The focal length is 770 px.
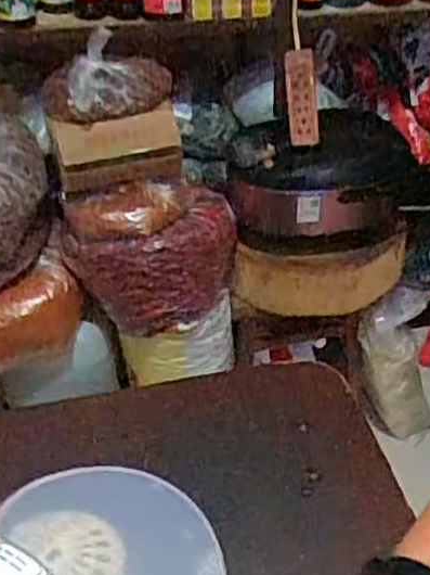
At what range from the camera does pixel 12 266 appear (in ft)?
4.59

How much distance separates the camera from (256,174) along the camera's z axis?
52.22 inches

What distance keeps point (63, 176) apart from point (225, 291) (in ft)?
1.15

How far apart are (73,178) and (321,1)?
1.792ft

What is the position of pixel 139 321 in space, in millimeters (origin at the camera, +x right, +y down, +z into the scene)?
(-132, 61, 1375)

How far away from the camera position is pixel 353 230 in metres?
1.43

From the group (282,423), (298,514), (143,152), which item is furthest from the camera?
(143,152)

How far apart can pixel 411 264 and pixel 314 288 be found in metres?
0.43

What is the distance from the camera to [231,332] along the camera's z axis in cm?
148.7

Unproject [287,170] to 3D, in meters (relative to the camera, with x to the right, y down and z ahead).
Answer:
(0.126, -0.200, 1.338)

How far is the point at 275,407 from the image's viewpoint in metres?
0.88

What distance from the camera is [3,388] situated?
1440 millimetres

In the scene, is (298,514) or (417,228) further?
(417,228)

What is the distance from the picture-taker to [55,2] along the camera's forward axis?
1.44m

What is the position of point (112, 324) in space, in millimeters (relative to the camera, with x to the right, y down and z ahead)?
(-181, 68, 1385)

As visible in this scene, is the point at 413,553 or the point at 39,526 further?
the point at 39,526

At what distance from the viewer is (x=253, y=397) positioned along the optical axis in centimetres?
88.0

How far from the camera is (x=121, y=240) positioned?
4.378ft

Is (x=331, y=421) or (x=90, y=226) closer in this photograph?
(x=331, y=421)

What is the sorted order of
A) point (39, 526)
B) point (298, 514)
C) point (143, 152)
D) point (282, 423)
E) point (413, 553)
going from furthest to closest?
1. point (143, 152)
2. point (282, 423)
3. point (298, 514)
4. point (39, 526)
5. point (413, 553)

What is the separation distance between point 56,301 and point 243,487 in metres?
0.69

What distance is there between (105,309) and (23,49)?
51.3cm

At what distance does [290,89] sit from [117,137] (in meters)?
0.30
